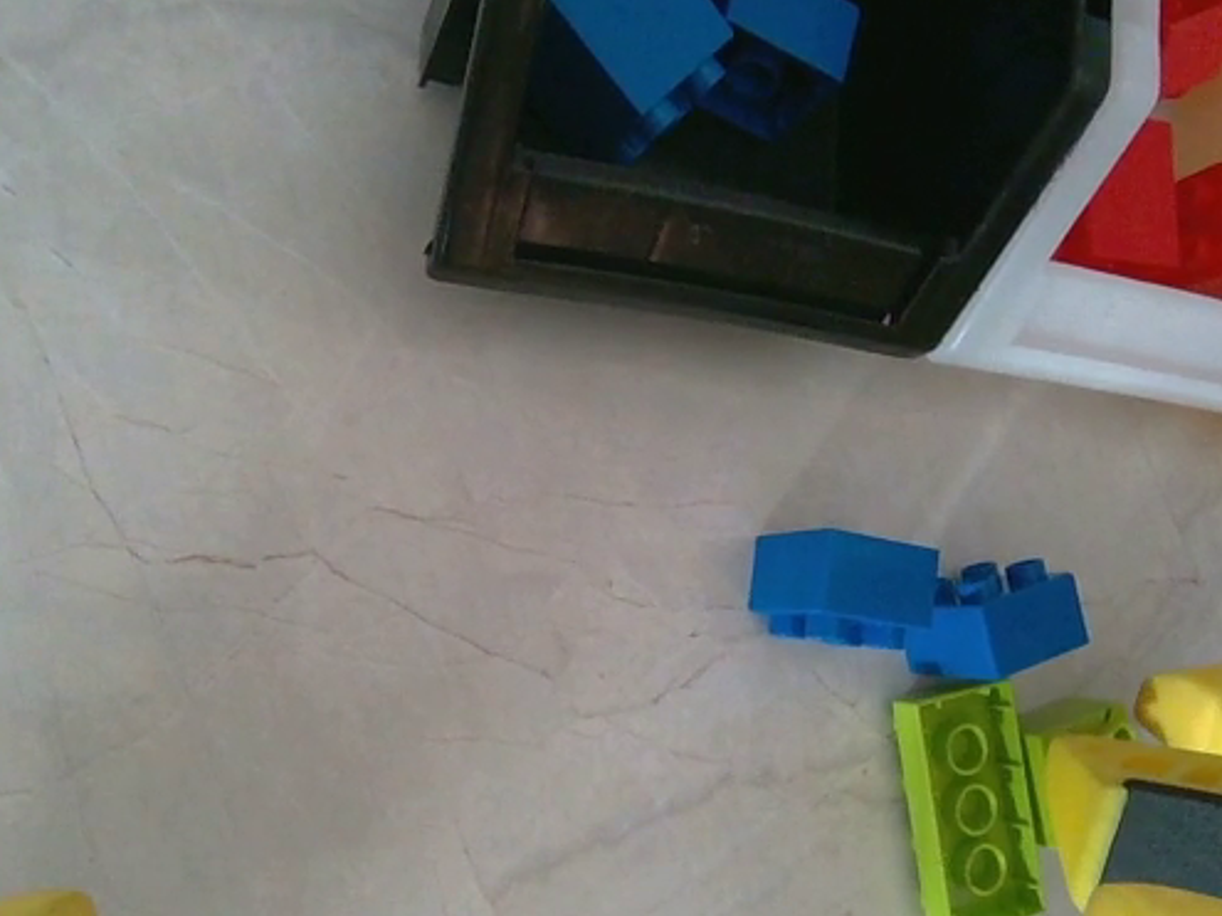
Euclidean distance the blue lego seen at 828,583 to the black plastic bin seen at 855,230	3 inches
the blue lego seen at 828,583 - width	1 inch
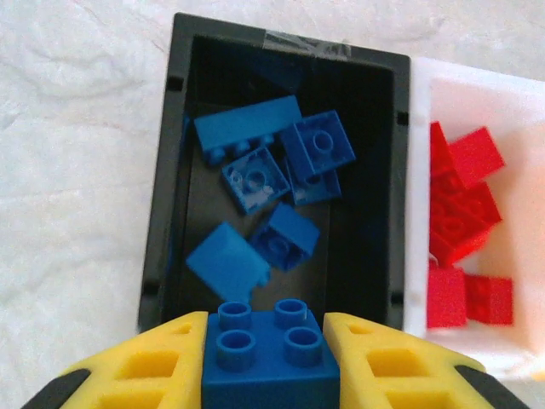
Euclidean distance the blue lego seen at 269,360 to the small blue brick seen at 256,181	6 inches
